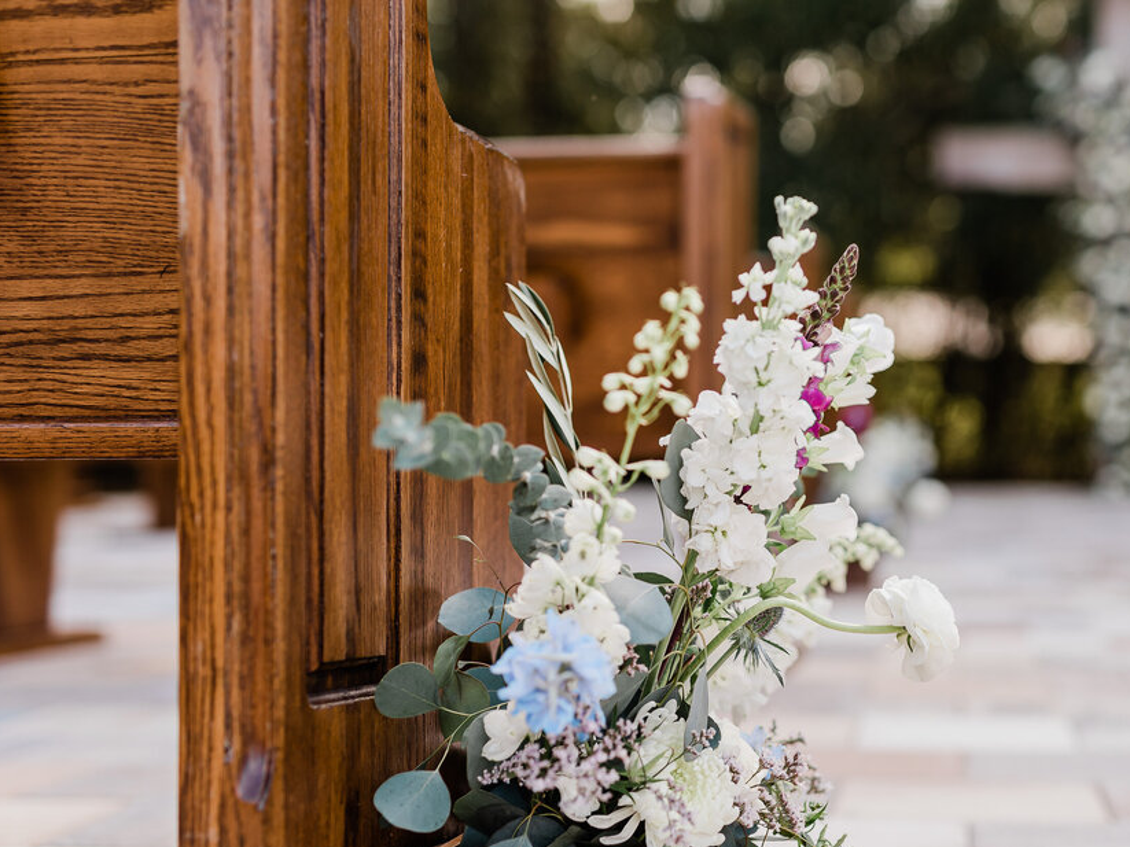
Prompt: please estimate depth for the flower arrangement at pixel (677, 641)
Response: 133.6cm.

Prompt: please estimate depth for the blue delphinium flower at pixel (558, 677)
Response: 118.6cm.

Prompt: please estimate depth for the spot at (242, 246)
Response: 119.8cm.

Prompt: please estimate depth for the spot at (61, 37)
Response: 129.0cm.

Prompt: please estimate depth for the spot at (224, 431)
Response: 120.1cm.

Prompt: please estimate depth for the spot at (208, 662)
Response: 120.3cm.

